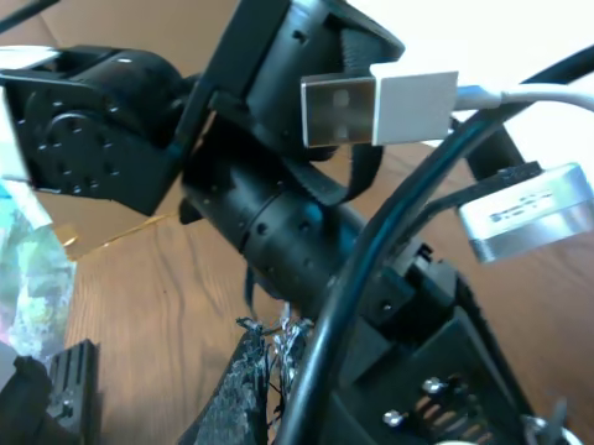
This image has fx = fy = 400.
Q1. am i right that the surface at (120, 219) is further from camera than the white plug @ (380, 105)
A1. Yes

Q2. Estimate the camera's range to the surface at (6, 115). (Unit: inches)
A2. 6 inches, roughly.

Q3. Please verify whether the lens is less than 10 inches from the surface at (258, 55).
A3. Yes

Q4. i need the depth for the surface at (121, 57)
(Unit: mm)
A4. 190 millimeters.

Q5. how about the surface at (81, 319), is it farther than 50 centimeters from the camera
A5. Yes

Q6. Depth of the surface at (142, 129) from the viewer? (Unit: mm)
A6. Estimated at 161 millimeters.

